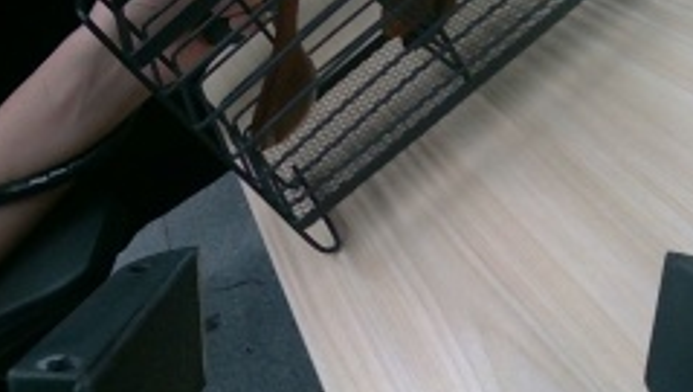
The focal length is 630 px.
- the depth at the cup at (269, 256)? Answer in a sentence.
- I can't find the cup in this picture.
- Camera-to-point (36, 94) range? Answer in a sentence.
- The range from the camera to point (36, 94) is 14.9 inches.
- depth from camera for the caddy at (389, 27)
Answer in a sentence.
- The camera's distance to the caddy at (389, 27) comes out to 12.1 inches.
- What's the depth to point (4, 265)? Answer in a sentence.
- Point (4, 265) is at a depth of 15.6 inches.
